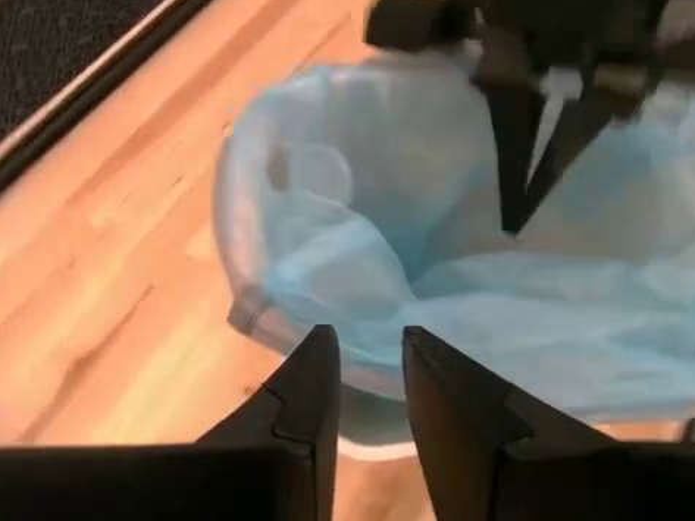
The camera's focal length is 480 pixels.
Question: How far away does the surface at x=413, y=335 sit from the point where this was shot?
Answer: 99 millimetres

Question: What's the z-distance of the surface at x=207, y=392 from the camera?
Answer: 446 millimetres

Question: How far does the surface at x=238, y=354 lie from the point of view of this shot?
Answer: 461 millimetres

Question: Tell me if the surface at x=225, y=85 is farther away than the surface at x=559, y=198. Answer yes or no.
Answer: yes

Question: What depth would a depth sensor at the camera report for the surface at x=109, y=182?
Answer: 494 millimetres

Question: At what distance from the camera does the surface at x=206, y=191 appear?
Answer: 509 millimetres

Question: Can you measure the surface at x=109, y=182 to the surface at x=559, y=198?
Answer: 436 millimetres

